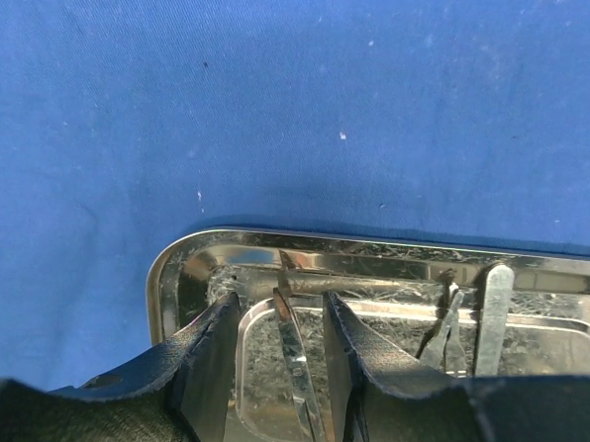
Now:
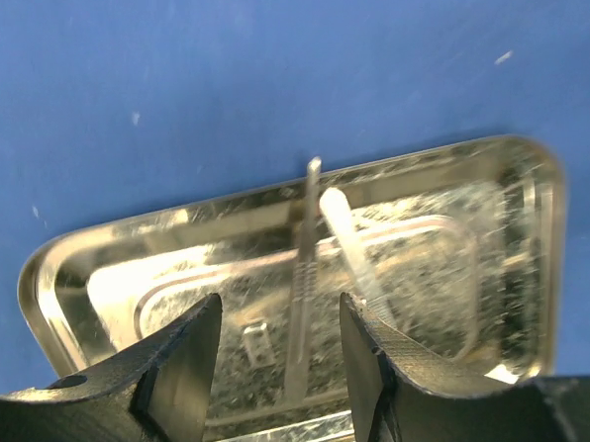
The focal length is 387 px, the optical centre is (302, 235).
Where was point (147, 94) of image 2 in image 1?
[364, 115]
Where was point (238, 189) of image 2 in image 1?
[408, 237]
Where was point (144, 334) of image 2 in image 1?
[245, 341]
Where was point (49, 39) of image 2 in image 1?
[291, 27]
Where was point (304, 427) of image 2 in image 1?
out of view
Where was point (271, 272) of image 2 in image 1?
[399, 323]
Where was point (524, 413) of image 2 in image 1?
on the gripper
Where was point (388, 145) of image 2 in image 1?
[576, 242]
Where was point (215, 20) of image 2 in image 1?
[469, 63]
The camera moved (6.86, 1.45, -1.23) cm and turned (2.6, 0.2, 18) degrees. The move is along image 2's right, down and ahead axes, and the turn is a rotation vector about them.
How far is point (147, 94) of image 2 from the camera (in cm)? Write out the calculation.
Same point in image 1: (364, 115)
Lens distortion: small
Without the rotation = (364, 115) rotated by (-2.6, -0.2, -18) degrees = (325, 121)
Disparity in x = 325 - 147 = 178 px
Pixels from centre = 325 - 302 = 23 px
Depth = (focal length · move right - pixels from centre · move ahead) / disparity = (387 · 6.86 - 23 · (-1.23)) / 178 = (2654.82 - (-28.29)) / 178 = 2683.11 / 178 = 15.1 cm
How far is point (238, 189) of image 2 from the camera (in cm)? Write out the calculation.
Same point in image 1: (408, 237)
Lens distortion: small
Without the rotation = (408, 237) rotated by (-2.6, -0.2, -18) degrees = (405, 222)
Disparity in x = 405 - 238 = 167 px
Pixels from centre = 405 - 302 = 103 px
Depth = (focal length · move right - pixels from centre · move ahead) / disparity = (387 · 6.86 - 103 · (-1.23)) / 167 = (2654.82 - (-126.69)) / 167 = 2781.51 / 167 = 16.7 cm
